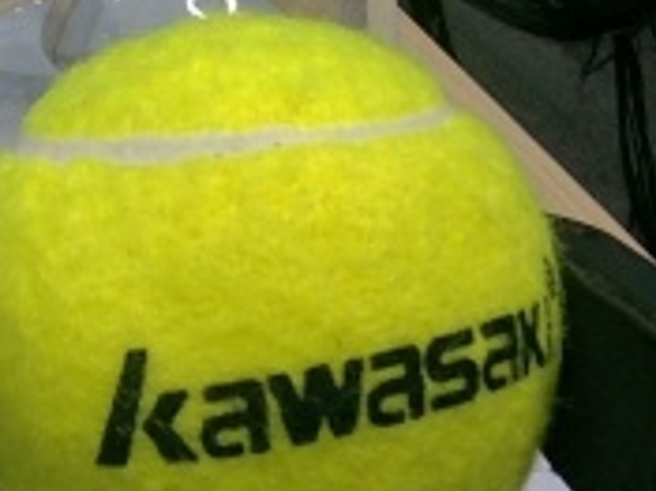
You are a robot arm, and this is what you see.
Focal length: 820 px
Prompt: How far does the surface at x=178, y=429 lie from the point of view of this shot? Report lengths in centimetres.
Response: 6.5 centimetres

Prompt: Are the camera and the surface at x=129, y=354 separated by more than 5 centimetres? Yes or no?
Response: yes

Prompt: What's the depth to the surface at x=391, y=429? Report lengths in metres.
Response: 0.069 metres

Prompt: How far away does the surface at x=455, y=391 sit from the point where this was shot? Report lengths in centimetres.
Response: 7.2 centimetres

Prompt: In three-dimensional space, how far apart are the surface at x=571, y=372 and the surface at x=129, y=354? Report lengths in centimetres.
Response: 4.8 centimetres

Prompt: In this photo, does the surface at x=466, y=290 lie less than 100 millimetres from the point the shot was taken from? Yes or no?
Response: yes

